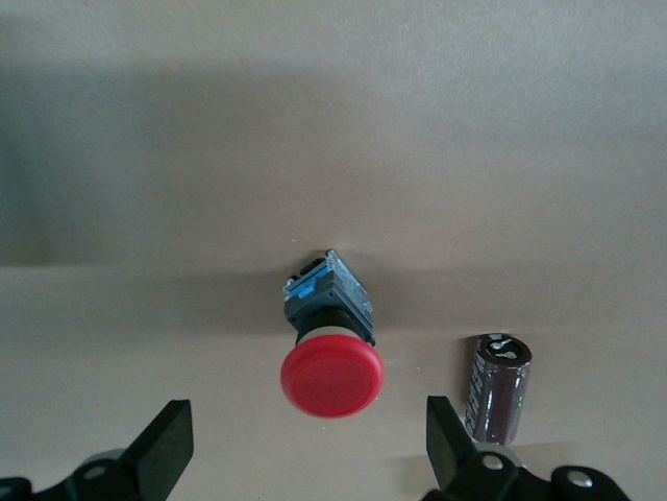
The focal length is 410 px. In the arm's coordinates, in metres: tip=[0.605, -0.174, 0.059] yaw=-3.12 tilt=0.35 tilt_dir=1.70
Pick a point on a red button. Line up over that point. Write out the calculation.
Red button: at (331, 376)
Going straight down, the gripper lands at: (311, 408)
Gap right in the image ~ 0.009 m
Gap up in the image ~ 0.024 m
Image right, in the arm's axes = (cos(yaw), sin(yaw)) = (cos(-3.12), sin(-3.12)) = (-1.000, -0.022)
Image up, in the arm's axes = (-sin(yaw), cos(yaw)) = (0.022, -1.000)
Move = gap right * image right + gap up * image up = 0.009 * (-1.000, -0.022) + 0.024 * (0.022, -1.000) = (-0.008, -0.024) m
Goal = tip + move = (0.605, -0.174) + (-0.008, -0.024) = (0.597, -0.198) m
Length of the move = sqrt((-0.008)**2 + (-0.024)**2) = 0.025 m
Lined up already (within 0.02 m)? 0.025 >= 0.02, so no
